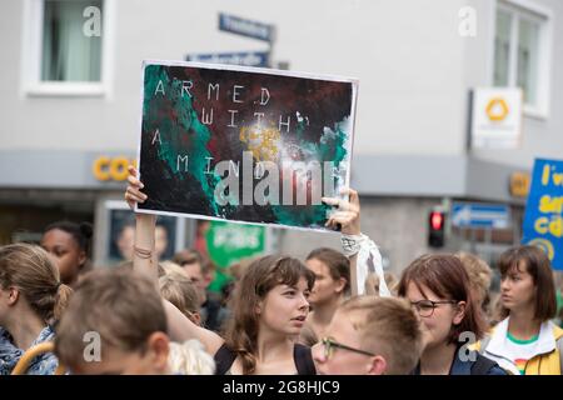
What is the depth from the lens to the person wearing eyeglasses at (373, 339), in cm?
344.3
